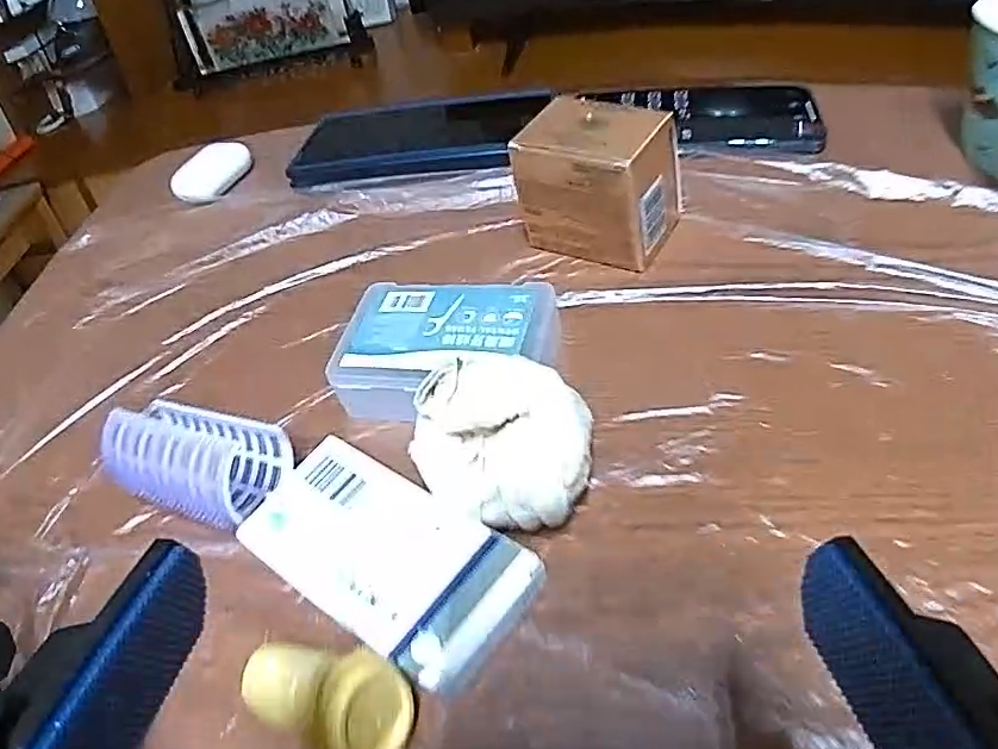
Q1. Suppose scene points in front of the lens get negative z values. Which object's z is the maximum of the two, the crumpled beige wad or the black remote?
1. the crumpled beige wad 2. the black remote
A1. 1

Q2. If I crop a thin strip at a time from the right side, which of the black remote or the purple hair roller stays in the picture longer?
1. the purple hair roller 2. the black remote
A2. 1

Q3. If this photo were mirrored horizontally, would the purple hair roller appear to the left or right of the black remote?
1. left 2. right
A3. 2

